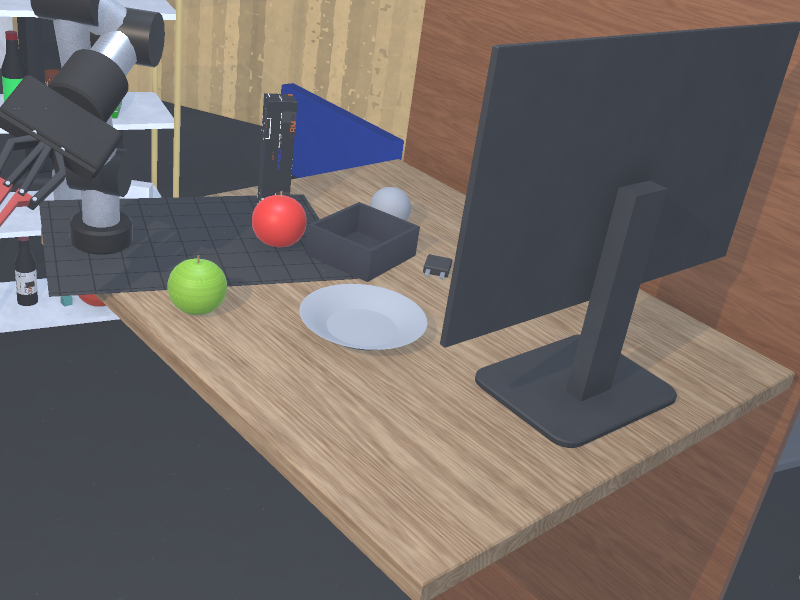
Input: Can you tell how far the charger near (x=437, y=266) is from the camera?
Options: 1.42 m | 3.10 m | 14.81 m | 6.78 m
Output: 1.42 m
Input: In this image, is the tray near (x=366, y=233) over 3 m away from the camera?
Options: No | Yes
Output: No
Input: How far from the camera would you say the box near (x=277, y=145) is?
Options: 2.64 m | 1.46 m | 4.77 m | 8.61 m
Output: 1.46 m
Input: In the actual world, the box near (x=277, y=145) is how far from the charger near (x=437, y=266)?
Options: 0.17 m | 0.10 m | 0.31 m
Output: 0.31 m
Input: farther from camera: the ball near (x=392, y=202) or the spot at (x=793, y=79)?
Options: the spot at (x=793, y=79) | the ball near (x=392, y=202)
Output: the ball near (x=392, y=202)
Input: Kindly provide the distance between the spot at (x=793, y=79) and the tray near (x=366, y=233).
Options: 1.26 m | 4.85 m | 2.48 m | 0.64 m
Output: 0.64 m
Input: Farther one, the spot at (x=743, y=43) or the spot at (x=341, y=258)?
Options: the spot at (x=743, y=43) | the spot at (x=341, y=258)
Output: the spot at (x=341, y=258)
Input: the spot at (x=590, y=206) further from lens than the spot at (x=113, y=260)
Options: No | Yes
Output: No
